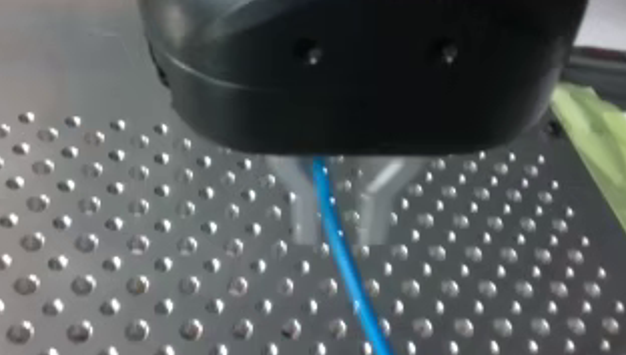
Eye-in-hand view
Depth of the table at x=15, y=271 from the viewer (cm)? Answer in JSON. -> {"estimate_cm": 22.8}
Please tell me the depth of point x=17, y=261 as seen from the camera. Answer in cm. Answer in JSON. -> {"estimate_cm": 23.1}
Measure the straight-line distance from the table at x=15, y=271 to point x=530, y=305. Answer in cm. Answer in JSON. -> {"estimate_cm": 22.6}
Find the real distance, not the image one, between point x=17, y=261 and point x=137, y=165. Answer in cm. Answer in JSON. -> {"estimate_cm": 6.9}
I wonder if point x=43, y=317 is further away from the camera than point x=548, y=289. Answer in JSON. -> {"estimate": false}
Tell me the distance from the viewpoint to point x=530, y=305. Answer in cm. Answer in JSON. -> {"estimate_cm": 29.0}
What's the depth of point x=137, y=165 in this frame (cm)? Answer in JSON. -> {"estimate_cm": 27.9}
